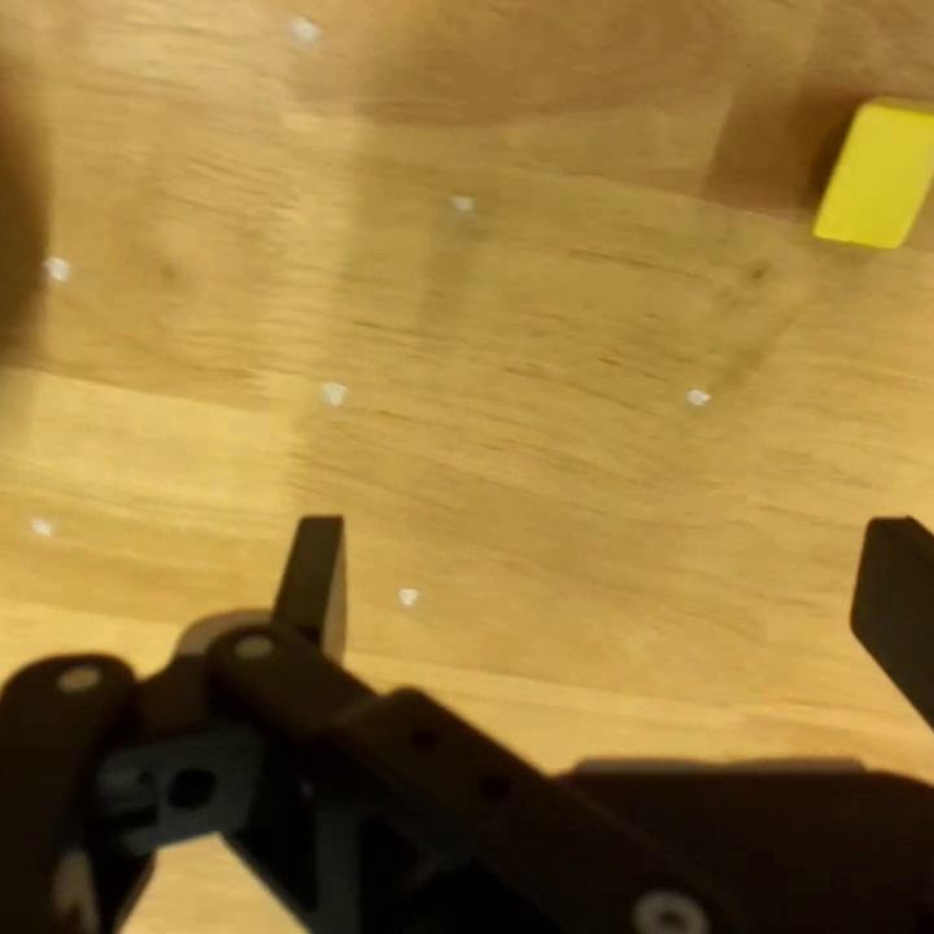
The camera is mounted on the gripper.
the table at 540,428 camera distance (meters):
0.25
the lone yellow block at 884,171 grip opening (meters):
0.02
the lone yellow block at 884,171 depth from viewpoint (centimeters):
20
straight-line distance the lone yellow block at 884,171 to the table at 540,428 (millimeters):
100
